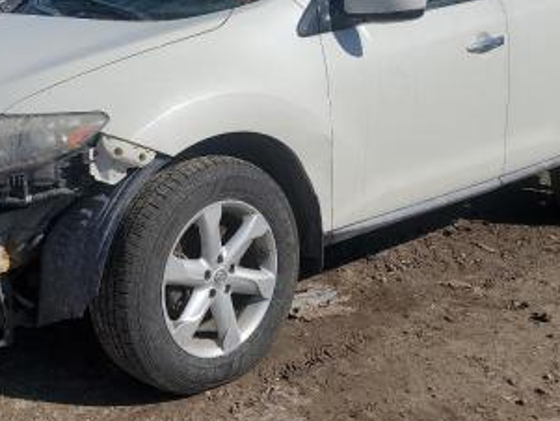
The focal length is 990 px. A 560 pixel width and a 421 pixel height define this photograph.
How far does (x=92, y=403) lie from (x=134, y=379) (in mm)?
169

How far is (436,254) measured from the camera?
5.00 meters

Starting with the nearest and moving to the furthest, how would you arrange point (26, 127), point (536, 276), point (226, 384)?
1. point (26, 127)
2. point (226, 384)
3. point (536, 276)

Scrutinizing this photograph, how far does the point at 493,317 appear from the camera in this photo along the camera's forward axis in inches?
168

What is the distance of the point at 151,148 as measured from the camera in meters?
3.13

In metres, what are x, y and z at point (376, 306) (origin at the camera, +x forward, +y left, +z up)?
(4.33, -0.41, -0.41)

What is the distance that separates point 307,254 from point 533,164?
1.54 m

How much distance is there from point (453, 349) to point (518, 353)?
0.24 metres

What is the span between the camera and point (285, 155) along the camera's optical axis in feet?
11.7

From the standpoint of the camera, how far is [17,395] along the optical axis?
3443 mm

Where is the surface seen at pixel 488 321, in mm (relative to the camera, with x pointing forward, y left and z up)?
(4212, -858, -455)

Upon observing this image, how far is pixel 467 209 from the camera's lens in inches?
226

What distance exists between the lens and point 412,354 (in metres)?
3.86

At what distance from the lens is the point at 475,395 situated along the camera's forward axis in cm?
354

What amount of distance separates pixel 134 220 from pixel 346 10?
3.86 feet

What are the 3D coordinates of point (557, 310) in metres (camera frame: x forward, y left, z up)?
(4.34, -1.17, -0.42)

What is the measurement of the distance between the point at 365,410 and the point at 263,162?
94 centimetres

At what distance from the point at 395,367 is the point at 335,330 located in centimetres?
39

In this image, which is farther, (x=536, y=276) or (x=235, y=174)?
(x=536, y=276)

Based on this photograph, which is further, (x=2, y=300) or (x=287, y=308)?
(x=287, y=308)

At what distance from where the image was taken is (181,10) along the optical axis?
3.68m

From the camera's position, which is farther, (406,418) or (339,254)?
(339,254)

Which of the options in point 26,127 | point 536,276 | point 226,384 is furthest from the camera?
point 536,276
